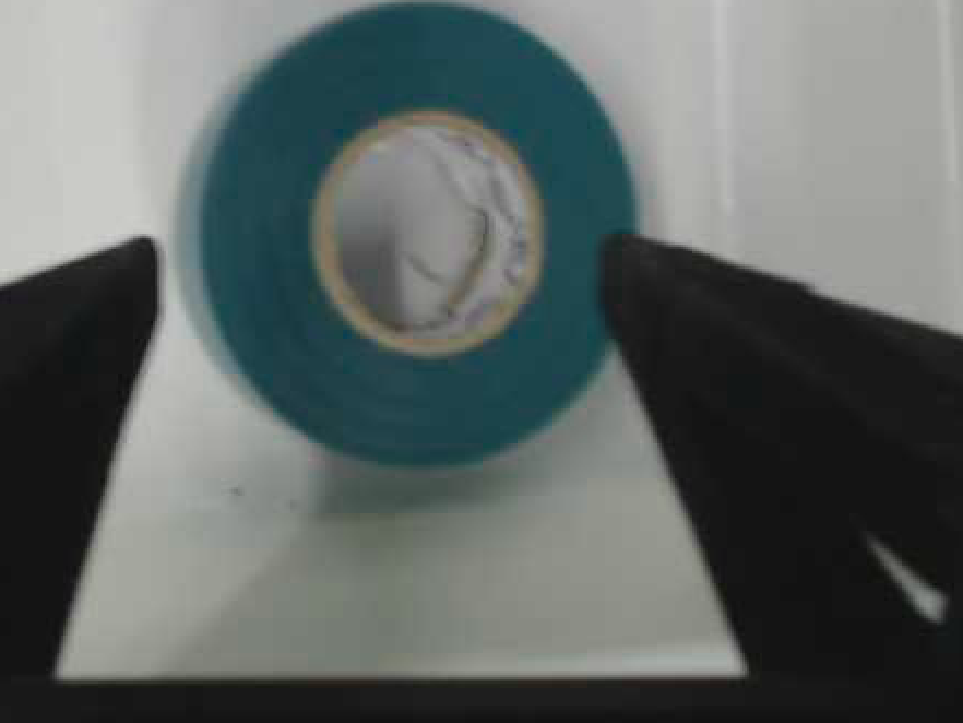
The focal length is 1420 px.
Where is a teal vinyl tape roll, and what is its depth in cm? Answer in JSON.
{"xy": [453, 394], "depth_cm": 21.7}
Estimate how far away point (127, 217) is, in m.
0.224
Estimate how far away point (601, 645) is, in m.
0.200
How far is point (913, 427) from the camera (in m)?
0.092
